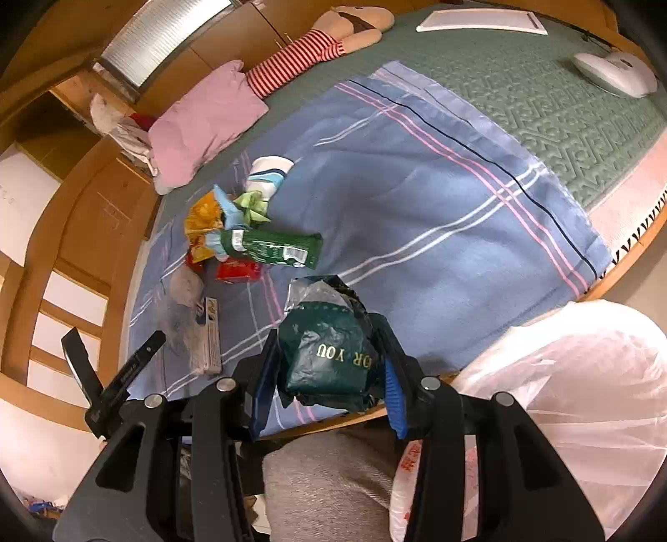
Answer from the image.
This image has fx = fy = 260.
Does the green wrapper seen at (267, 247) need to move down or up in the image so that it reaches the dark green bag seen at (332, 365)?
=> down
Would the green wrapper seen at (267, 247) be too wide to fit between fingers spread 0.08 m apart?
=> no
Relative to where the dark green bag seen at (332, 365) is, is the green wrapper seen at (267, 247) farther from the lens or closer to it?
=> farther
